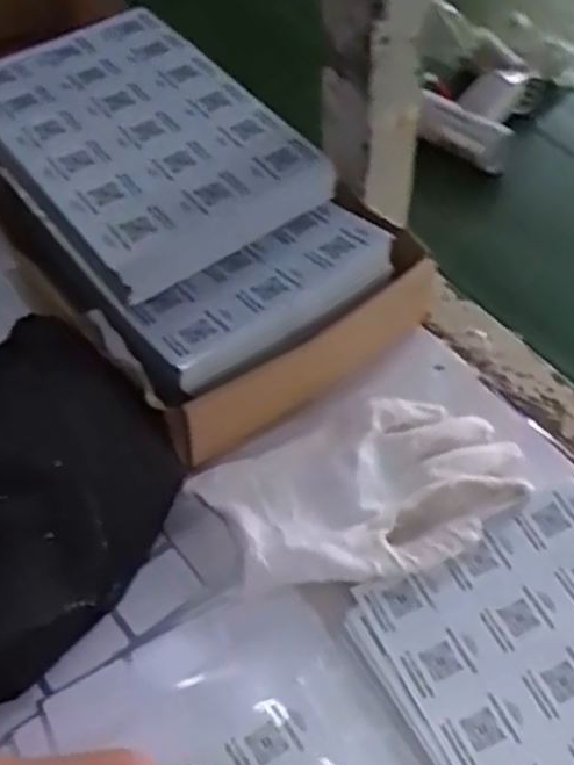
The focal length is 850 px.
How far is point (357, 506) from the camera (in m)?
0.433
